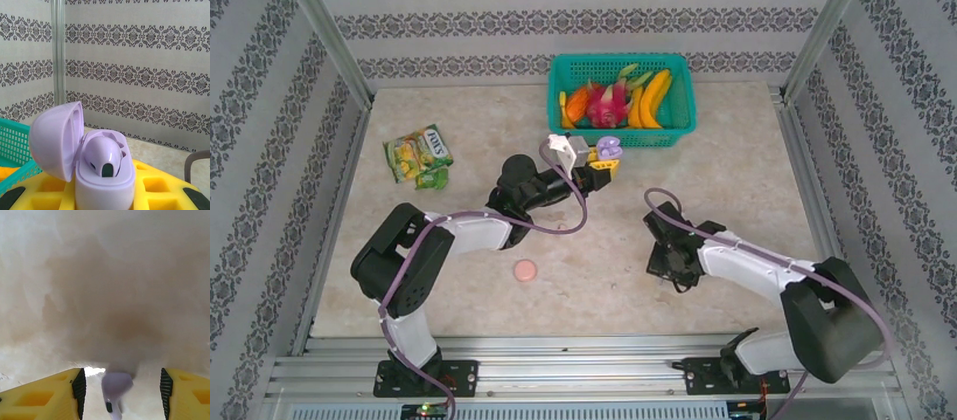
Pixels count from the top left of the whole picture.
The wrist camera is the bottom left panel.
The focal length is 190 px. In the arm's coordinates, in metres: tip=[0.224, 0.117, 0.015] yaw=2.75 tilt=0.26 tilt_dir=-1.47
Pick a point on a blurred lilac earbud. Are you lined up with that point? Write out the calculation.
Blurred lilac earbud: at (117, 386)
Going straight down, the gripper lands at: (125, 367)
Gap right in the picture: about -0.003 m
Gap up in the picture: about -0.008 m
Picture right, in the arm's axes = (cos(yaw), sin(yaw)) = (cos(2.75), sin(2.75)) = (-0.924, 0.382)
Picture up, in the arm's axes = (-sin(yaw), cos(yaw)) = (-0.382, -0.924)
Move = gap right * picture right + gap up * picture up = -0.003 * (-0.924, 0.382) + (-0.008) * (-0.382, -0.924) = (0.006, 0.006) m
Target = tip + move = (0.224, 0.117) + (0.006, 0.006) = (0.230, 0.123) m
Distance to move = sqrt(0.006^2 + 0.006^2) = 0.008 m
Lined up (within 0.02 m)? 0.008 < 0.02, so yes
